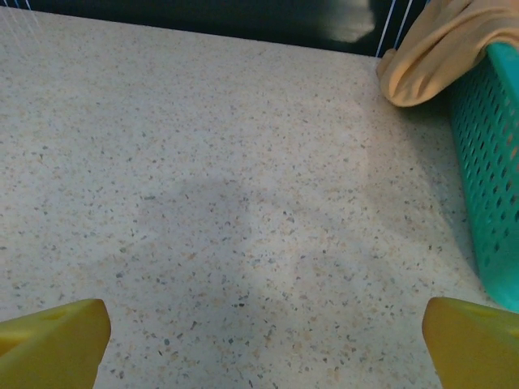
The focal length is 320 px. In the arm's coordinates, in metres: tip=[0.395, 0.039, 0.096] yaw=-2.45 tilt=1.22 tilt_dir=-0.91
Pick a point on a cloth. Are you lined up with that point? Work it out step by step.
Cloth: pixel (448, 38)
Going straight down, the gripper lands at: (253, 384)
Offset right in the picture ≈ 0.123 m
Offset up in the picture ≈ 0.182 m
Picture right, in the arm's axes = (cos(yaw), sin(yaw)) = (cos(-2.45), sin(-2.45)) = (-0.770, -0.638)
Picture up, in the arm's axes = (-sin(yaw), cos(yaw)) = (0.638, -0.770)
Move = offset right × picture right + offset up × picture up = 0.123 × (-0.770, -0.638) + 0.182 × (0.638, -0.770) = (0.021, -0.219) m
Target = tip + move = (0.395, 0.039) + (0.021, -0.219) = (0.416, -0.180) m
Length of the move = √(0.021² + (-0.219)²) = 0.220 m
Lined up (within 0.02 m)? 0.220 ≥ 0.02, so no
